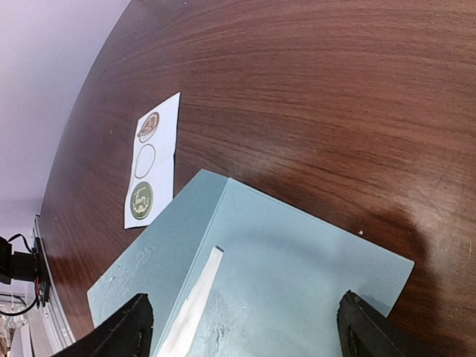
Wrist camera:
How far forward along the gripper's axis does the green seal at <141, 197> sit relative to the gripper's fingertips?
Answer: 4.6 inches
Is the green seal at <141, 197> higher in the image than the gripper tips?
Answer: Yes
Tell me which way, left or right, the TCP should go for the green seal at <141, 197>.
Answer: Left
